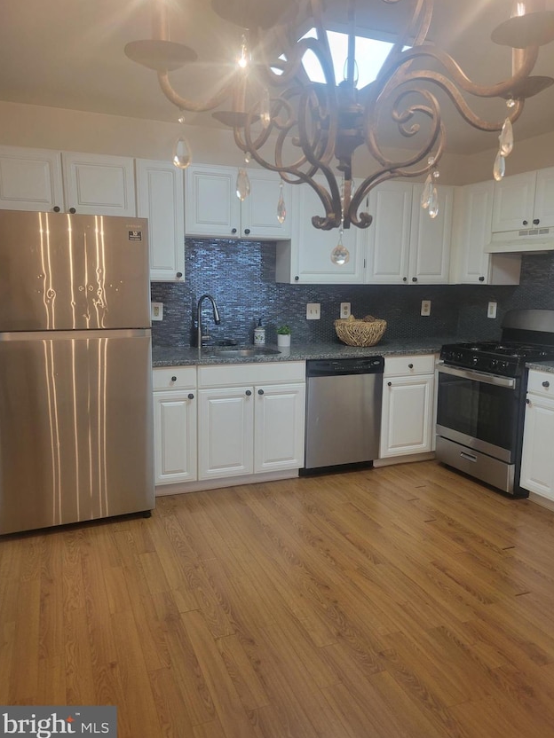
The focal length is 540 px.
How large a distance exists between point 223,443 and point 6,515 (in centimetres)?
128

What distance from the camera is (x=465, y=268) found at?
418cm

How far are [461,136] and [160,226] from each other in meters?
2.25

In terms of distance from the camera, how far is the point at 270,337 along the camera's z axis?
410cm

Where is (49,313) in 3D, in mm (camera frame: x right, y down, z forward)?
(-1172, -286, 2788)

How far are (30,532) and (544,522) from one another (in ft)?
9.56

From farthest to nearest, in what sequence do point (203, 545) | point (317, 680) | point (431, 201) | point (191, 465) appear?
point (191, 465)
point (203, 545)
point (317, 680)
point (431, 201)

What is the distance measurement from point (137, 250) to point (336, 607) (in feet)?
6.69

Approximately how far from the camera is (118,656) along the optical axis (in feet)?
6.59

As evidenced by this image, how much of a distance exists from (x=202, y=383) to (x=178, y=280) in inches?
26.6

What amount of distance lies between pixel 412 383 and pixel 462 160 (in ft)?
6.67

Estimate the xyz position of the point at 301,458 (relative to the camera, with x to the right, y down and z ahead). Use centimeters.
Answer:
(17, 61, 373)

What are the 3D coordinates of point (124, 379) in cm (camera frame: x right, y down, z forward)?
(-84, 6, 301)

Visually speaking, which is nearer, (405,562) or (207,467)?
(405,562)

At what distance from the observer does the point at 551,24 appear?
108 cm

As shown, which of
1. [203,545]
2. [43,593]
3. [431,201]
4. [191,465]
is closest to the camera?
[431,201]

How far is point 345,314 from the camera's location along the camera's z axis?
14.1ft

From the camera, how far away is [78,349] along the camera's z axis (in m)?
2.87

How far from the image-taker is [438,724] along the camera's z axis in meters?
1.72

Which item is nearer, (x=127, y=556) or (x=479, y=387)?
(x=127, y=556)

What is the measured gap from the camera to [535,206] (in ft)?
11.6

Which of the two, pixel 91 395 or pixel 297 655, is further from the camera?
pixel 91 395

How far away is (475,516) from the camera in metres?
3.21
